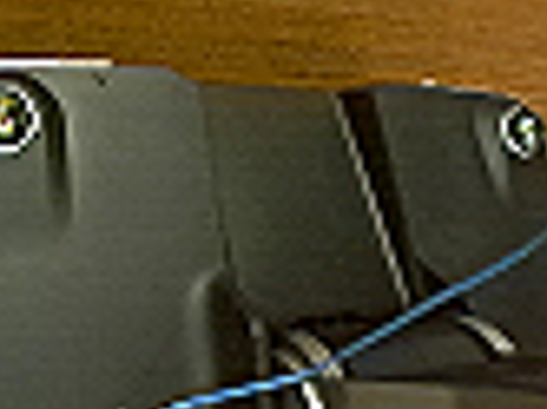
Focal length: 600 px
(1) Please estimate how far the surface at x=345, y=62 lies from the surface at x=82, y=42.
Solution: 13.6 inches
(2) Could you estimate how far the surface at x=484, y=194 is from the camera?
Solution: 25.6 inches
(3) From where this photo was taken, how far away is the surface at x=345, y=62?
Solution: 30.0 inches
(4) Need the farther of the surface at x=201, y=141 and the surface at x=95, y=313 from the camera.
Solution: the surface at x=201, y=141
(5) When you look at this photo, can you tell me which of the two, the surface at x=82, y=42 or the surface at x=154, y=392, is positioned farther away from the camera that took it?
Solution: the surface at x=82, y=42
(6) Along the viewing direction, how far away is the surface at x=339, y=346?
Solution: 16.9 inches
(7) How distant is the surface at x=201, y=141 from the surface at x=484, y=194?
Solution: 12.3 inches
